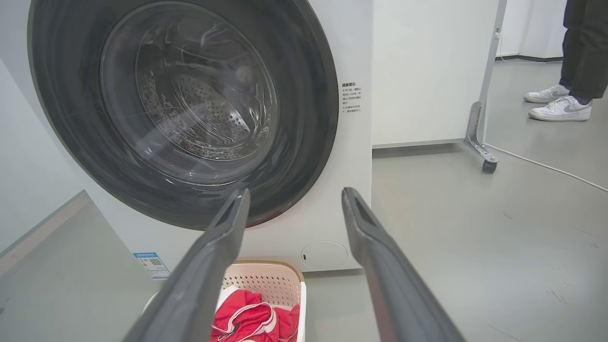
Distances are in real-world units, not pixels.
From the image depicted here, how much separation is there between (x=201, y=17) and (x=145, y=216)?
40.6 cm

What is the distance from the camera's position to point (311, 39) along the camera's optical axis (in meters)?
0.320

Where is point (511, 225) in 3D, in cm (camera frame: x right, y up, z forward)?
(62.7, -10.5, 69.2)

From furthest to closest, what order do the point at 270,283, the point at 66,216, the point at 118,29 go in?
the point at 66,216 > the point at 270,283 > the point at 118,29

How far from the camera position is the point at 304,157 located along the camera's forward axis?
16.30 inches

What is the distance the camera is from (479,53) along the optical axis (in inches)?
32.92

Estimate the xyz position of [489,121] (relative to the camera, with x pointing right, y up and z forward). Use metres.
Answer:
(1.055, 0.394, 1.313)

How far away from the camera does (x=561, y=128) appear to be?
1143 mm

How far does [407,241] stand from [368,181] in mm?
348

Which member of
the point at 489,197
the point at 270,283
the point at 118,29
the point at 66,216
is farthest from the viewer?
the point at 66,216

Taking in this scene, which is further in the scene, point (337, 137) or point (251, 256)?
point (251, 256)

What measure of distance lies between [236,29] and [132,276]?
0.802m

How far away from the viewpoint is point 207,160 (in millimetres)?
469

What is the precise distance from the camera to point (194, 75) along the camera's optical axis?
1.322 ft

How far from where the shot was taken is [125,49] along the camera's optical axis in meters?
0.360

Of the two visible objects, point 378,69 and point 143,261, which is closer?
point 143,261

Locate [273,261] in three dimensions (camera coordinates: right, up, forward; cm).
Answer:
(-6.6, -15.0, 49.5)

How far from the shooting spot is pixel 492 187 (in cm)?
84.6

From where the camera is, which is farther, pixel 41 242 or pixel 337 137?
pixel 41 242

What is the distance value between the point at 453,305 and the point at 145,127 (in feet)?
2.473

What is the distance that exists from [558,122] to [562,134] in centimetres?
18.4

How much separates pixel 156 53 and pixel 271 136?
0.752ft

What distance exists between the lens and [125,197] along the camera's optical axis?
458mm
